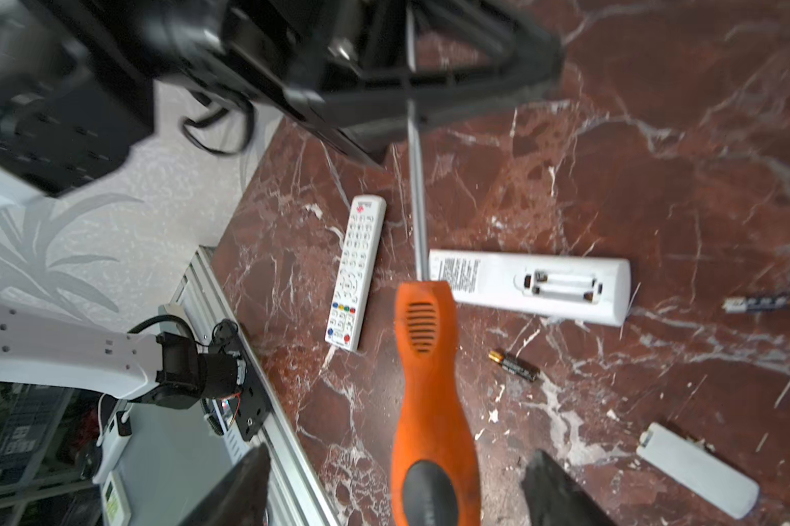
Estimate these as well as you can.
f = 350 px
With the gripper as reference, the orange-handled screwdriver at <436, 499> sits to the right.
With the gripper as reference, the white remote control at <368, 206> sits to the left.
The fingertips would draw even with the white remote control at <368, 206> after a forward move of 36 cm.
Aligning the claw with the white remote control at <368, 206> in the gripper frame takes 2 cm left and 4 cm down.
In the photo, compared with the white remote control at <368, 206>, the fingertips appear lower.
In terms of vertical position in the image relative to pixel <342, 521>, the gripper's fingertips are further up.
